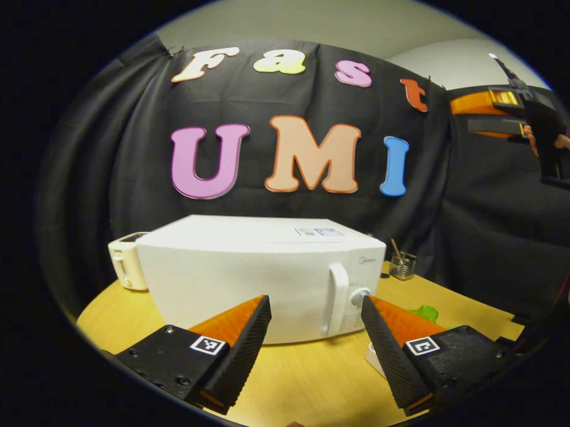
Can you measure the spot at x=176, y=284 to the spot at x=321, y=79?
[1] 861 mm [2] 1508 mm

1

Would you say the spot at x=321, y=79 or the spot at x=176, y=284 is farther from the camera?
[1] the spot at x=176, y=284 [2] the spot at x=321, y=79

2

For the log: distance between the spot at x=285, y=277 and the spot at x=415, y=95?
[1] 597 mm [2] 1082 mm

2

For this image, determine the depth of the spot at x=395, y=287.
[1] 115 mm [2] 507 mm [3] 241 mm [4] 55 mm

2

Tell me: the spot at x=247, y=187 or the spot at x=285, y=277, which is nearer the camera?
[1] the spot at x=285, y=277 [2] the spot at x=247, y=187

1

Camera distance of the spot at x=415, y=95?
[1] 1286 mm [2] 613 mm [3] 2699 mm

2

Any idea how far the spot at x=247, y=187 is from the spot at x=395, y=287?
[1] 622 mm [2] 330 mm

1

